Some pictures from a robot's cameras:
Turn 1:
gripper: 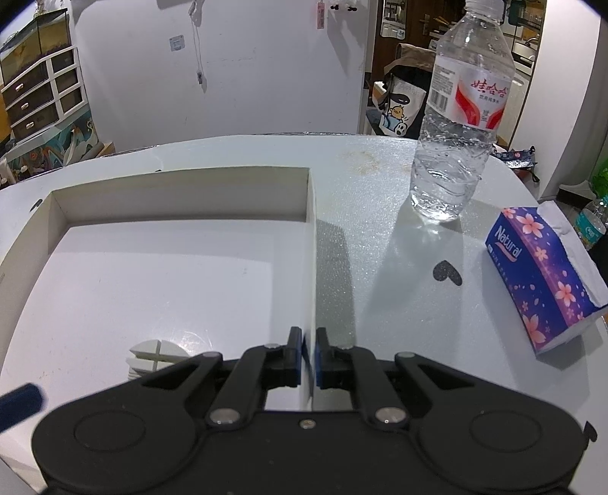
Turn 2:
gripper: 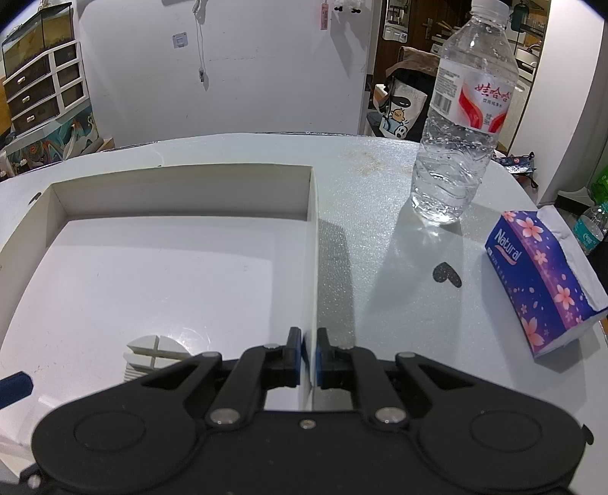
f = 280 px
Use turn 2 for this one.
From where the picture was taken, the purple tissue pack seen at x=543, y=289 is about 15.6 cm away.
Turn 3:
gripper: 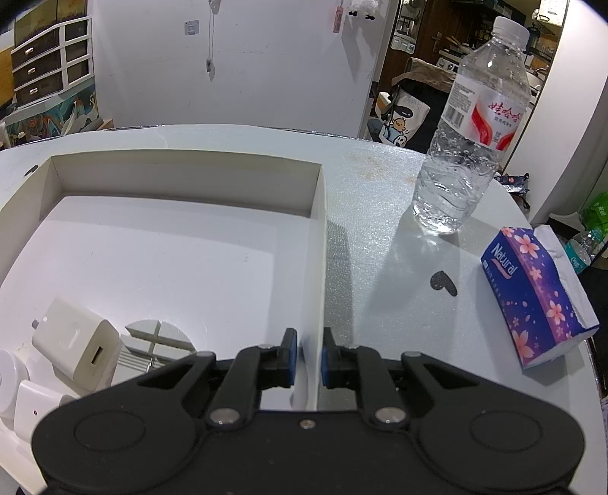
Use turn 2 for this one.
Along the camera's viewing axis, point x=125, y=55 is 67.3 cm out.
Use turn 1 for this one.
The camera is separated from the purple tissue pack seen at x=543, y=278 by 15.6 cm.
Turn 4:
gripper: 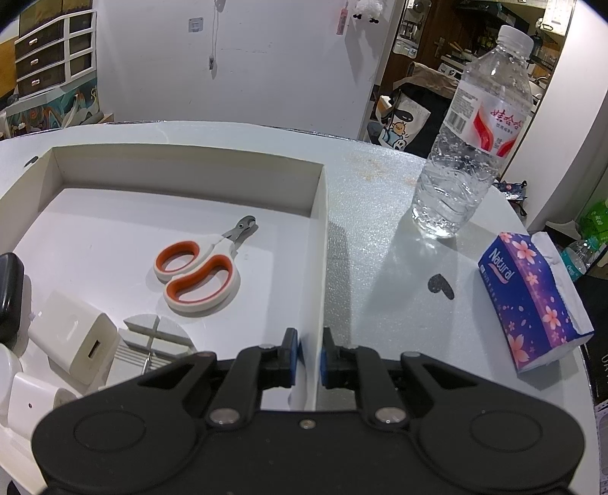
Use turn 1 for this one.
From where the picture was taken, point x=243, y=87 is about 85.0 cm away.
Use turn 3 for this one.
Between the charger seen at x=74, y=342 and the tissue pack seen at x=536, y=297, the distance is 31.8 cm.
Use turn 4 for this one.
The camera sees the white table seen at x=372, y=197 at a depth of 29.3 cm.
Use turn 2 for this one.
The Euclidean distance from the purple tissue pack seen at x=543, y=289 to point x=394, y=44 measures 306.9 cm.
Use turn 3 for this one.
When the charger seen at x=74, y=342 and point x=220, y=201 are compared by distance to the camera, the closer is the charger seen at x=74, y=342.
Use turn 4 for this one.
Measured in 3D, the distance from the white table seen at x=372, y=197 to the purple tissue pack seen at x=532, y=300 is 19.2 cm.
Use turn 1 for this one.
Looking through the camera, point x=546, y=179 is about 104.1 cm away.
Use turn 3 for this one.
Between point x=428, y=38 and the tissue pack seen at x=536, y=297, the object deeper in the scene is point x=428, y=38.
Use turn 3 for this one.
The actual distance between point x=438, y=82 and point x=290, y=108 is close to 55.5 cm.
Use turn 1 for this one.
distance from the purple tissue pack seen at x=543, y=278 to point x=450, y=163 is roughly 12.4 cm
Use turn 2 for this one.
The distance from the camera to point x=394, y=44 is 213.5 cm.
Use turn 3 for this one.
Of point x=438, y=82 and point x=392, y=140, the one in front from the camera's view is point x=438, y=82.
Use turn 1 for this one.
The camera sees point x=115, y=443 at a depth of 3.6 cm.
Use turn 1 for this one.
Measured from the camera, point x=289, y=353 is 9.5 cm away.
